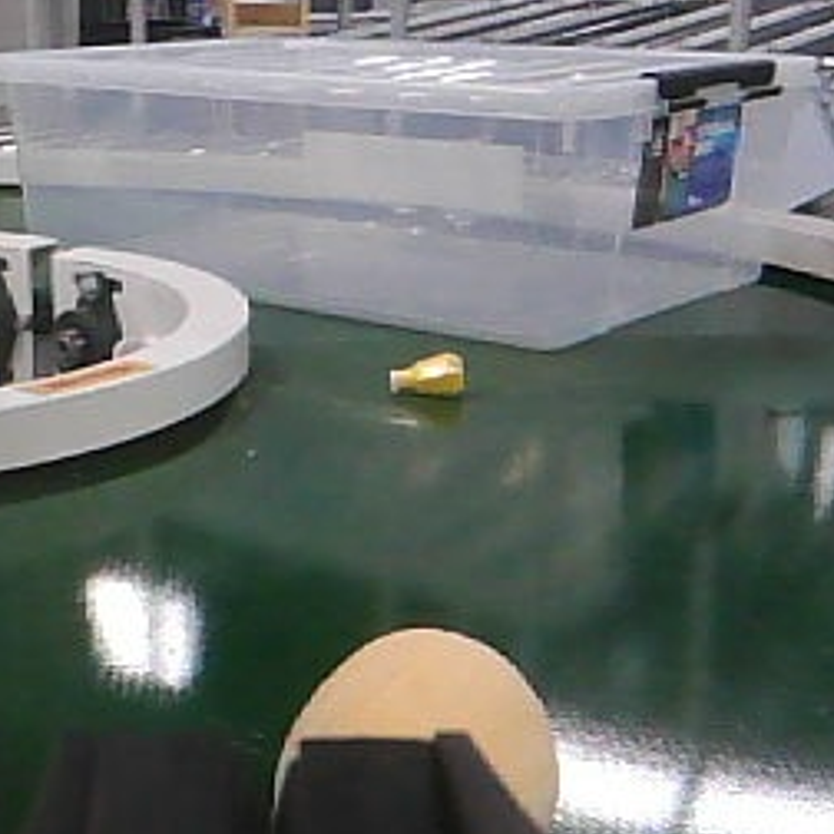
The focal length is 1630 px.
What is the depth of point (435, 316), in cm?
117.2
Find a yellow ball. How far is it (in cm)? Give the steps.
Position in the image: (421, 703)
Endpoints: (308, 699), (553, 739)
Size in the image = √((553 - 308)² + (739 - 699)²) = 248 px
Actual size ≈ 6.9 cm
Distance = focal length × actual size / size in the image = 1630 × 6.9 / 248 = 45.4 cm
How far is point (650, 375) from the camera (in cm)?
103.0
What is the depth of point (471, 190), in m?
1.13
